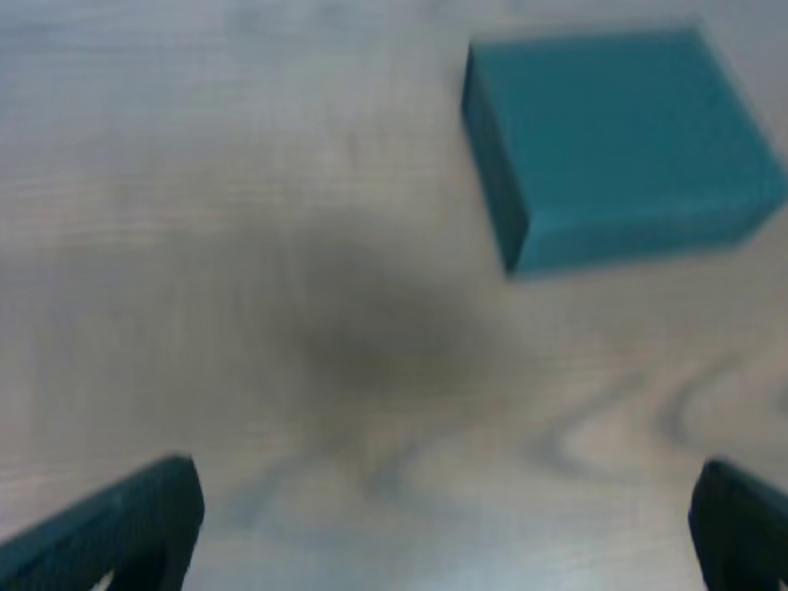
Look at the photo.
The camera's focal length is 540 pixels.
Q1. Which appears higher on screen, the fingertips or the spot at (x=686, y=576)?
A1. The fingertips are higher in the frame.

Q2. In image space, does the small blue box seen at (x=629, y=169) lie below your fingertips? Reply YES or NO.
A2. NO.

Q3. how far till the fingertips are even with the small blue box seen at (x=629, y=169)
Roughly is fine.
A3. It's 30 cm.

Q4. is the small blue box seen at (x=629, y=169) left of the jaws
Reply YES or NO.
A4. NO

